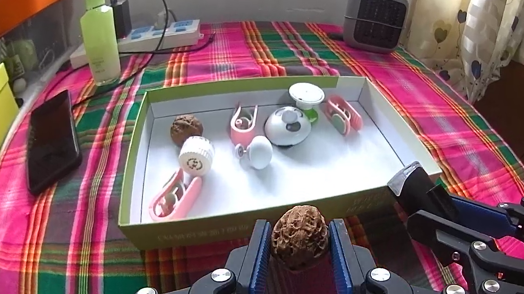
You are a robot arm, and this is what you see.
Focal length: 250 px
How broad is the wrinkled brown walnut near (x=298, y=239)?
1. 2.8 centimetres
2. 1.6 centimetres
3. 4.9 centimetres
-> 1
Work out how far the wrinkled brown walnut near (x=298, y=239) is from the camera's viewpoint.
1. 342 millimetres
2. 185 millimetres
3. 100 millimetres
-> 3
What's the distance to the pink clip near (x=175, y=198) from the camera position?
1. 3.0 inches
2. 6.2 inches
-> 2
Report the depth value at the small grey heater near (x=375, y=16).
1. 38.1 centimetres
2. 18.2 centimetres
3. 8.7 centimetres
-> 1
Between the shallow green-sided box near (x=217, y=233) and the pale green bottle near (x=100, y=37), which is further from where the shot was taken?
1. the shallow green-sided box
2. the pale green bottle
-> 2
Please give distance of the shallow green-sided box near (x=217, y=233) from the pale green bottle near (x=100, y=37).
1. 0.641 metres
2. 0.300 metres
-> 2
